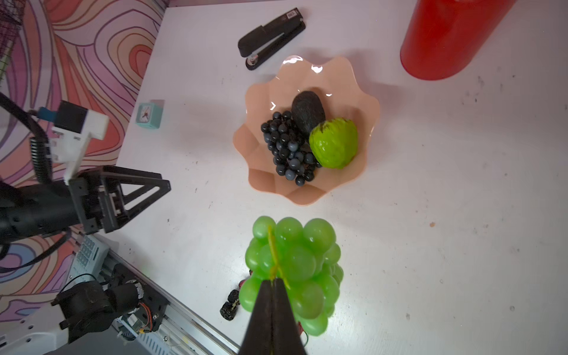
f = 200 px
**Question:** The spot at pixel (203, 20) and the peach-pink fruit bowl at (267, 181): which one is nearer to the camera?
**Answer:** The peach-pink fruit bowl at (267, 181)

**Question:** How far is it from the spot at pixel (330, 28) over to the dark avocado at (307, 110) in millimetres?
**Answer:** Around 210 millimeters

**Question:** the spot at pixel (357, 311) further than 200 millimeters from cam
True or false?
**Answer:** True

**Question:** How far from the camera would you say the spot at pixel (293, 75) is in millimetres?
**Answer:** Around 377 millimeters

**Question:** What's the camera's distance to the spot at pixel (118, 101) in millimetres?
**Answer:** Around 635 millimeters

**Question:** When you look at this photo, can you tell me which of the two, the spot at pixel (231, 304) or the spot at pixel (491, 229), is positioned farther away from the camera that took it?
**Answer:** The spot at pixel (231, 304)

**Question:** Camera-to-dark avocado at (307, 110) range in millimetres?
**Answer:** Around 344 millimeters

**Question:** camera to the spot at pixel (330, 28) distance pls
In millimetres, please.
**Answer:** Around 420 millimeters

